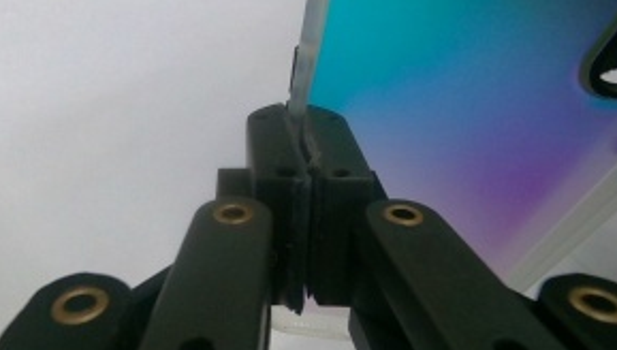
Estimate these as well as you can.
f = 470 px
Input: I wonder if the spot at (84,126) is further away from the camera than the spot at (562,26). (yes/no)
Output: yes
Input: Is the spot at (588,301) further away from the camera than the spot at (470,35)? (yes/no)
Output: no
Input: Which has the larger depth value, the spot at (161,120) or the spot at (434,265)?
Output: the spot at (161,120)
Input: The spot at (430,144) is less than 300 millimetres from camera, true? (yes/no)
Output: yes
